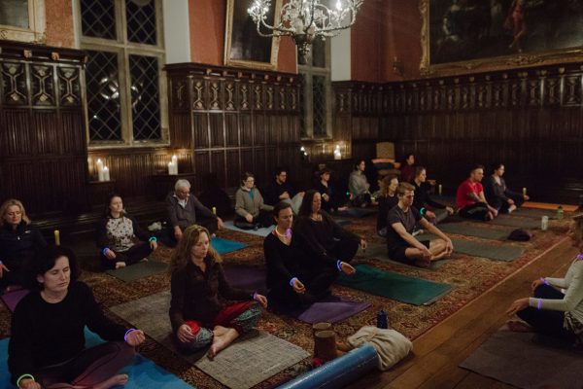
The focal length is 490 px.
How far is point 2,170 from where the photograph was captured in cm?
665

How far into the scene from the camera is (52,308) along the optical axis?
2.74m

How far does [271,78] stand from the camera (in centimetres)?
1019

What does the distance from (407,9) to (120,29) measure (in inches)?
281

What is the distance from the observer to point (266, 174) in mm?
10211

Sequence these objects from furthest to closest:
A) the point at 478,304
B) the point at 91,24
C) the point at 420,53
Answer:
the point at 420,53 > the point at 91,24 > the point at 478,304

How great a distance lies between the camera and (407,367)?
11.0 feet

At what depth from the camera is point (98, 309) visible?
2953mm

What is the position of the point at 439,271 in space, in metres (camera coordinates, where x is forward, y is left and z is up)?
(5.45, -1.65, -0.86)

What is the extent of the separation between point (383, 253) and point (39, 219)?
4845 mm

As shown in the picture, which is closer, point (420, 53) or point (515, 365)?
point (515, 365)

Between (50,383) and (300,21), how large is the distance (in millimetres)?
4368

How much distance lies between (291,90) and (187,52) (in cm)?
273

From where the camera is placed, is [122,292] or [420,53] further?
[420,53]

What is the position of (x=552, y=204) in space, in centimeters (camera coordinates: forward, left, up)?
(985, -526, -21)

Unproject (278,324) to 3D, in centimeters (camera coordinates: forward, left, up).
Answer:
(411, 11, -109)

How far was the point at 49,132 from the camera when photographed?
7047mm

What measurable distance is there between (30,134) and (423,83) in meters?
8.75

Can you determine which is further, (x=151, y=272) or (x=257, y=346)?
(x=151, y=272)

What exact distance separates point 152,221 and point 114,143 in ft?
4.79

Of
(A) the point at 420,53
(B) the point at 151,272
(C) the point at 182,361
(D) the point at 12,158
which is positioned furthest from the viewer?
(A) the point at 420,53

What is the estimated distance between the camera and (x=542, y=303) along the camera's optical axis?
131 inches

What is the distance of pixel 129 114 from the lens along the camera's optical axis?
27.7 feet
